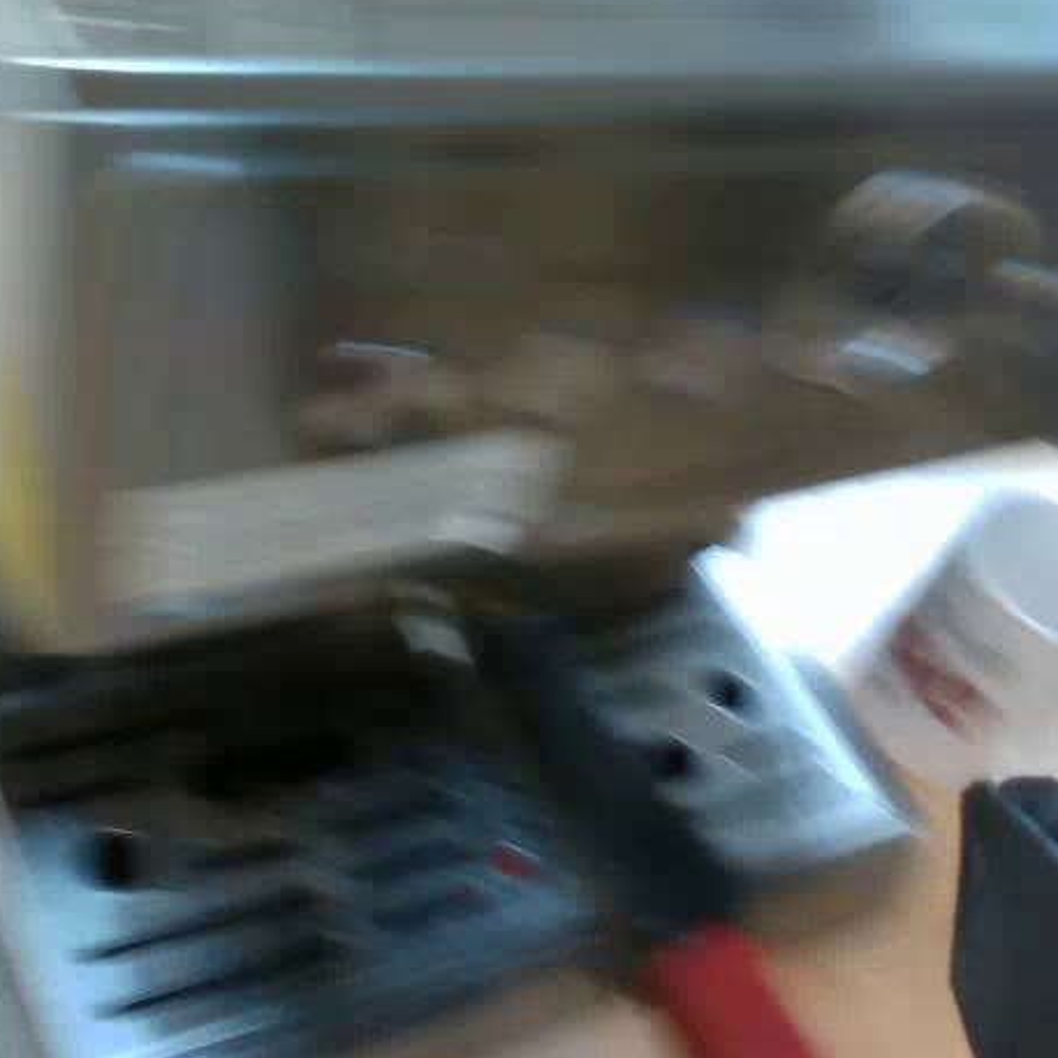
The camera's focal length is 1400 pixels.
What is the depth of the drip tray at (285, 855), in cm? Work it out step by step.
True size ≈ 12.7 cm
Edge pixels: (216, 647), (333, 1052)
Size in the image = √((333 - 216)² + (1052 - 647)²) = 422 px
Depth = focal length · true size / size in the image = 1400 · 12.7 / 422 = 42.1 cm
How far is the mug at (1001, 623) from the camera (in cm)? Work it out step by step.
True size ≈ 9.4 cm
Edge pixels: (978, 513), (1028, 751)
Size in the image = √((1028 - 978)² + (751 - 513)²) = 243 px
Depth = focal length · true size / size in the image = 1400 · 9.4 / 243 = 54.2 cm
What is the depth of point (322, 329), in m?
0.187
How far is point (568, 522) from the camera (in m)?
0.249
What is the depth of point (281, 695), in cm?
43.0
